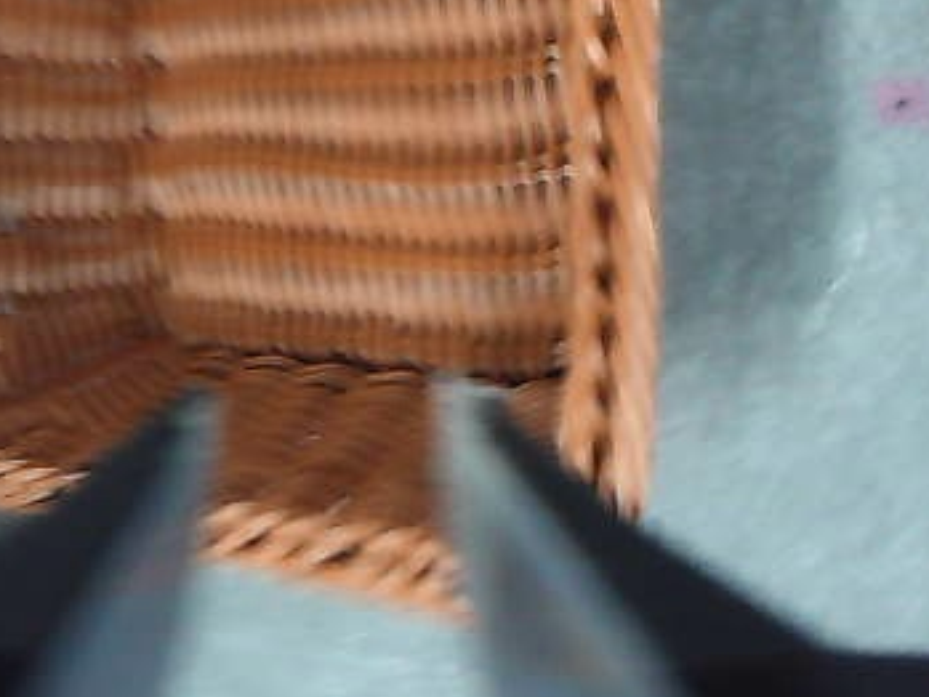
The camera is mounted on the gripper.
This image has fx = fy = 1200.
Which vertical rule-of-thirds line is the brown wicker basket at pixel (x=286, y=107) farther from: right or left?
right
If the brown wicker basket at pixel (x=286, y=107) were shoved to the right across the picture, would it head toward the edge or the middle?
the middle
